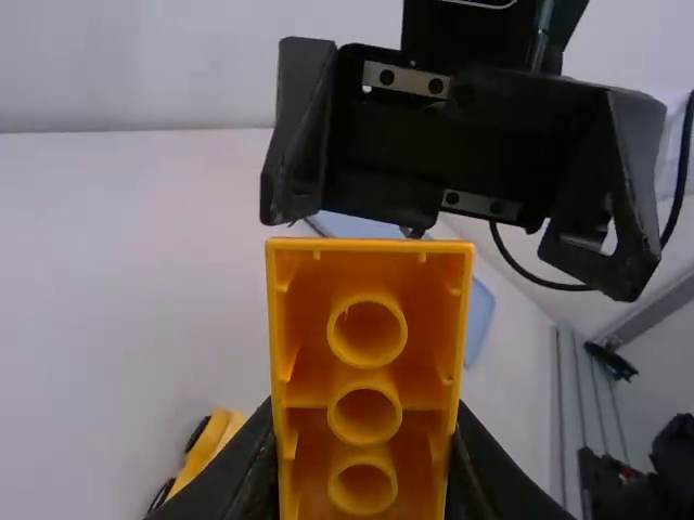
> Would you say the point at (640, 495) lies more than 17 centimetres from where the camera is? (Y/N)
Y
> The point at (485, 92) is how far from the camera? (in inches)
The camera is 6.0 inches from the point at (485, 92).
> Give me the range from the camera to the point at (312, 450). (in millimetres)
Close to 85 millimetres.
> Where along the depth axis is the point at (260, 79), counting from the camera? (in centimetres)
68.0 centimetres from the camera.
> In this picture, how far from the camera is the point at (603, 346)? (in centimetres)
It's about 88.6 centimetres away.
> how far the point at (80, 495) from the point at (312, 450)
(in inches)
My estimate is 9.3 inches.
